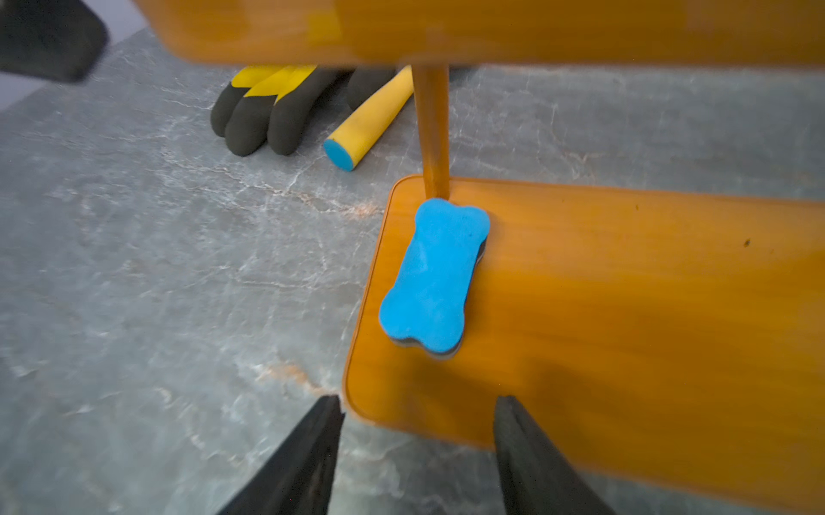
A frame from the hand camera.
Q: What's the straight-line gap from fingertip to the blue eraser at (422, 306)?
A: 0.041 metres
